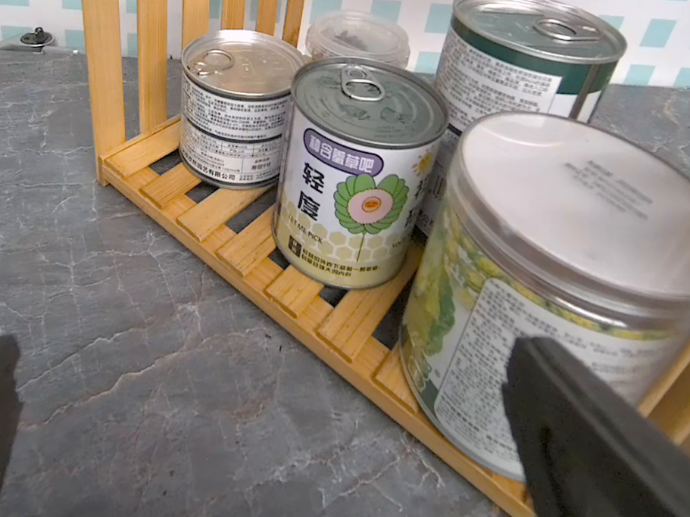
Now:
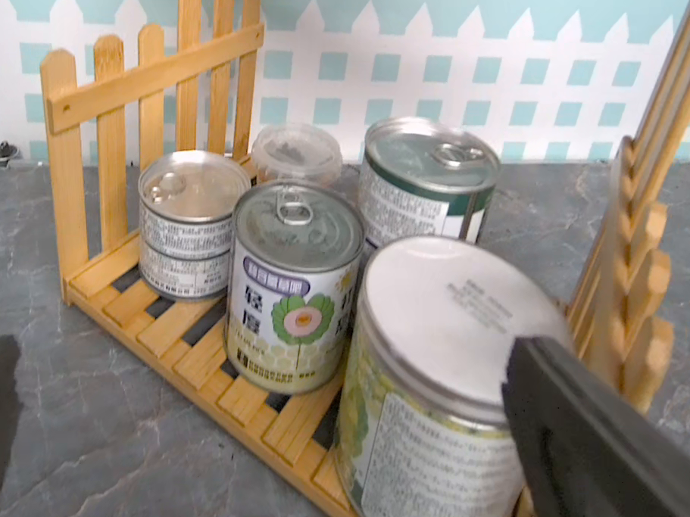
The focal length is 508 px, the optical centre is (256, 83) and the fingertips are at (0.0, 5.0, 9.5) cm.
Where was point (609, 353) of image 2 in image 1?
out of view
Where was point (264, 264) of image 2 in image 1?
[330, 136]
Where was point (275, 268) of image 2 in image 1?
[343, 141]
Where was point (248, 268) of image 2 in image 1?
[309, 142]
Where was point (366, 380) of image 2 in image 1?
[456, 266]
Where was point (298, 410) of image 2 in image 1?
[358, 305]
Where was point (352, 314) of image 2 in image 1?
[431, 201]
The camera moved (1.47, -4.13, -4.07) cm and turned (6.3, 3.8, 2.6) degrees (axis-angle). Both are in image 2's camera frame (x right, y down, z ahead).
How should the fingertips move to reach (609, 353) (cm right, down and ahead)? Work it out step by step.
Same point in image 1: out of view, so can't triangulate
Depth by eye ≈ 17.0 cm
Right of the camera ≈ 11.8 cm
Down from the camera ≈ 8.5 cm
From the fingertips = (right, down, depth) − fingertips = (11.8, 8.5, 17.0) − (0.0, 5.0, 9.5) = (11.8, 3.5, 7.5) cm
If I closed now, would that point be between the fingertips? no
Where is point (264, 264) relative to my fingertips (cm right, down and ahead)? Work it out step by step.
Same point in image 1: (330, 136)
Lens distortion: small, but non-square pixels can throw off triangulation
Depth by eye ≈ 25.6 cm
Right of the camera ≈ 0.4 cm
Down from the camera ≈ 8.5 cm
From the fingertips = (right, down, depth) − fingertips = (0.4, 8.5, 25.6) − (0.0, 5.0, 9.5) = (0.4, 3.5, 16.1) cm
If I closed now, would that point be between the fingertips? no
